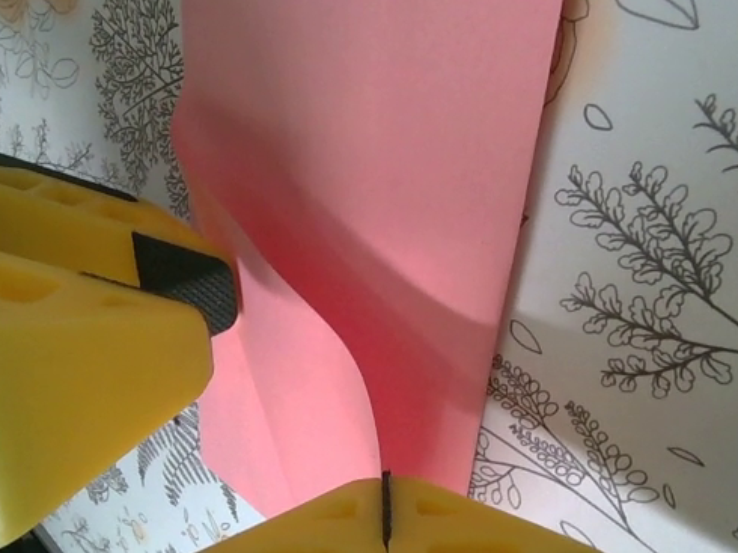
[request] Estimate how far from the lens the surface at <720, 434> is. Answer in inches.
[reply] 3.2 inches
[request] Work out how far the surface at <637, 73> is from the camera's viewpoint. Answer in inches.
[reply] 3.0 inches
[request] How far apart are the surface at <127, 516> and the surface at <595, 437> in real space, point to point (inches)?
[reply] 9.2 inches
